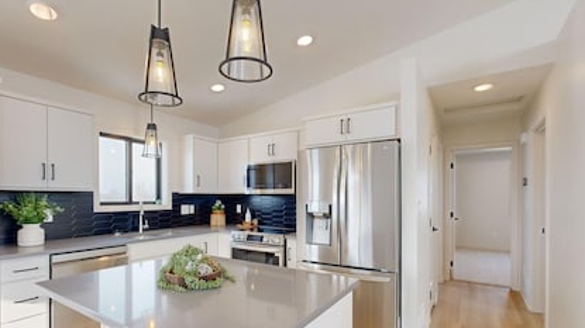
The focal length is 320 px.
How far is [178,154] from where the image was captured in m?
4.10

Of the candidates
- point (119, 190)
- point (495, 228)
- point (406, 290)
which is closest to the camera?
point (406, 290)

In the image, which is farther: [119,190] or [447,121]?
[447,121]

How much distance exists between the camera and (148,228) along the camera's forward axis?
3.72 metres

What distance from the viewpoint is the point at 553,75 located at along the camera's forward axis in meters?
2.94

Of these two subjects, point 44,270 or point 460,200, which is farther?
point 460,200

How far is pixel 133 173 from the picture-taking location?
3719 millimetres

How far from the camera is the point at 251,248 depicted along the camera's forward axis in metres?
3.55

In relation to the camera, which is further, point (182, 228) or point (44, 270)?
point (182, 228)

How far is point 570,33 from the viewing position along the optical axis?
2478mm

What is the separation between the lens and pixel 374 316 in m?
2.66

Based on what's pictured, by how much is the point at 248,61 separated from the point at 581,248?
7.93ft

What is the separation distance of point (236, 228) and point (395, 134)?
2274 mm

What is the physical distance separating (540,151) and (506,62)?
58.4 inches

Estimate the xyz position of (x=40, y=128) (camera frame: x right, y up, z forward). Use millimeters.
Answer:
(-2174, 292, 2629)

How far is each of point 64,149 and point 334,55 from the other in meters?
2.74

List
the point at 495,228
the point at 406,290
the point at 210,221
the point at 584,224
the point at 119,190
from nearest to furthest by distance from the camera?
the point at 584,224
the point at 406,290
the point at 119,190
the point at 210,221
the point at 495,228

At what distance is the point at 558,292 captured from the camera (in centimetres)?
262

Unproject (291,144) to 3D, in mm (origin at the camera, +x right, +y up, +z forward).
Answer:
(-36, 207, 3739)

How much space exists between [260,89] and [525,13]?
254 centimetres

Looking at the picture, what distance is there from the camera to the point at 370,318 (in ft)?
8.78

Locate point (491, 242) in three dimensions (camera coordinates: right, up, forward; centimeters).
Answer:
(490, -201, 798)

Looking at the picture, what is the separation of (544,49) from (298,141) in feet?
7.51
